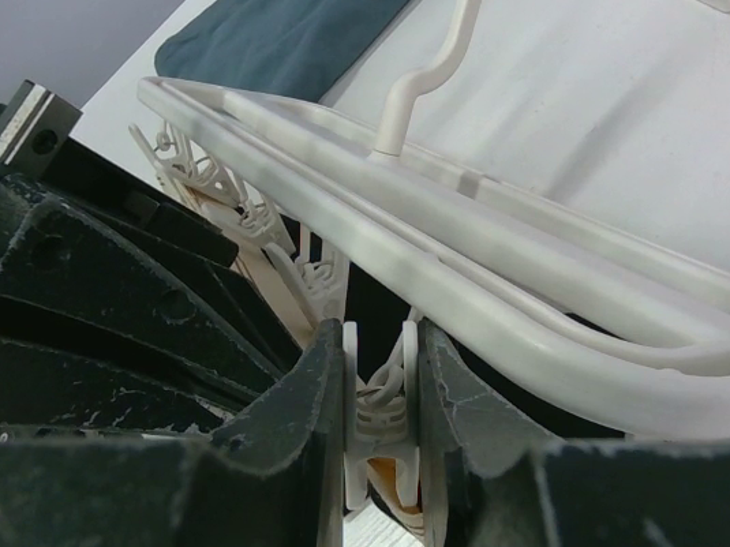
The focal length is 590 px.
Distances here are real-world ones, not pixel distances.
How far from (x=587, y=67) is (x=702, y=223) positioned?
0.12 meters

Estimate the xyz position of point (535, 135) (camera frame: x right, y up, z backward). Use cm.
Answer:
(9.9, 8.0, -33.6)

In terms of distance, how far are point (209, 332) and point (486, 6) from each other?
0.34 meters

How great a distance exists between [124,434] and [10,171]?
0.218ft

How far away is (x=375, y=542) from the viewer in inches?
11.19

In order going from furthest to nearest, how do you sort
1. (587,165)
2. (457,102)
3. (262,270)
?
(457,102) → (587,165) → (262,270)

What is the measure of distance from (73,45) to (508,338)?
701 mm

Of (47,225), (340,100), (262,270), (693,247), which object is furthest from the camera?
(340,100)

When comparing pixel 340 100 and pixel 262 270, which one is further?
pixel 340 100

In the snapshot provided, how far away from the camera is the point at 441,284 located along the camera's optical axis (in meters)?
0.13

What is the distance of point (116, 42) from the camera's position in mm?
683

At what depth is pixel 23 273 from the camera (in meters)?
0.12

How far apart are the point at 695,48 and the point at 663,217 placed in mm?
104

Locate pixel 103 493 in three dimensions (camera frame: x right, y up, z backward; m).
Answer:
(-0.015, -0.012, -0.033)

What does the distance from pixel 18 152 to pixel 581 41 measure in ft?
1.05

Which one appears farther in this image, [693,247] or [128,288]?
[693,247]

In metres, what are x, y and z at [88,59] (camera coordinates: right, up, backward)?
(-0.314, 0.244, -0.678)

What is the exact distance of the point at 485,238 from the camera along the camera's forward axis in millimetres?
191

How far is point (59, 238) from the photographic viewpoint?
0.12 meters

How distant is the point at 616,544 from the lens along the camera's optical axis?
0.100ft

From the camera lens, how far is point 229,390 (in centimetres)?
15.7

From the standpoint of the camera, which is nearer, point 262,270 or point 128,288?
point 128,288

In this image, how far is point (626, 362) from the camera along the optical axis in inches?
4.30
